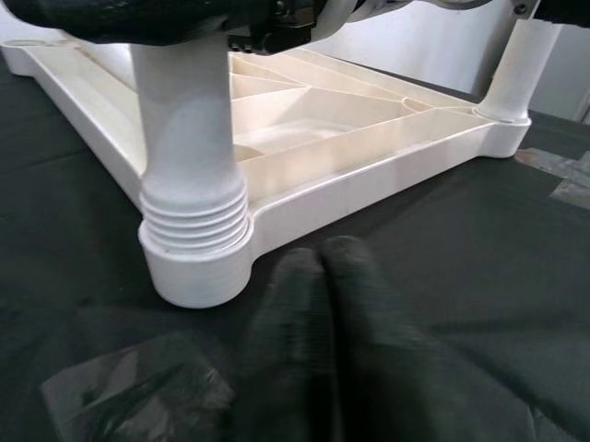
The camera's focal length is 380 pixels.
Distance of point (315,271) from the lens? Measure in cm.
8.3

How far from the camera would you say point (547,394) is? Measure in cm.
17.0

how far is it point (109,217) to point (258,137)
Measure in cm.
16.8

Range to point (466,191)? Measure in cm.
32.9

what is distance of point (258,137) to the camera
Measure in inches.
14.5

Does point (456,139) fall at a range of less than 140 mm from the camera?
no

